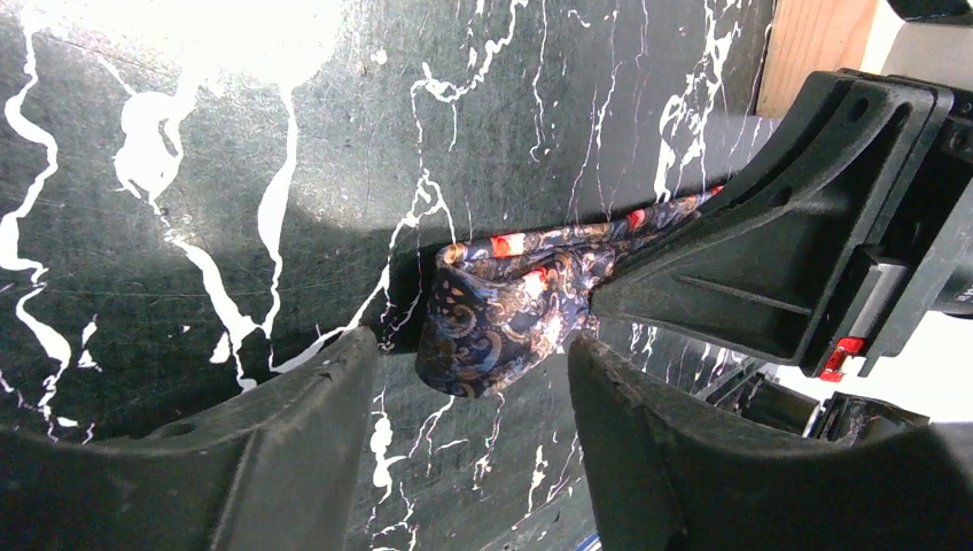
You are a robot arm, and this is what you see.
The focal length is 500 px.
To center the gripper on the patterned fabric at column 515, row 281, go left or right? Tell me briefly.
My answer: right.

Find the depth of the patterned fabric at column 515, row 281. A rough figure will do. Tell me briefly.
That's 147 mm.

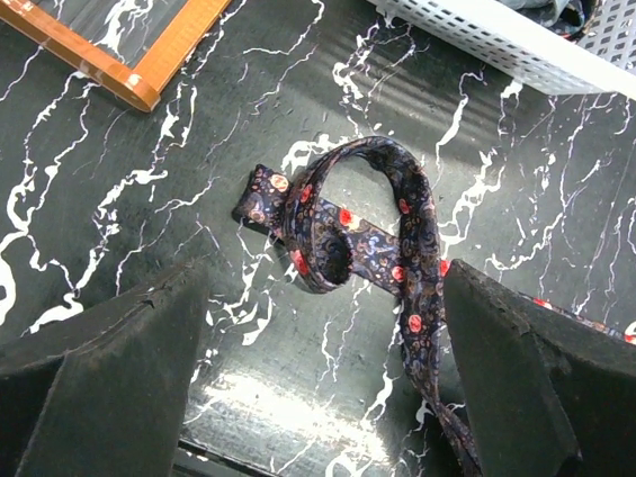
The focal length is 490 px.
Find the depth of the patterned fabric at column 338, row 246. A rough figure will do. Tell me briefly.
That's 351 mm.

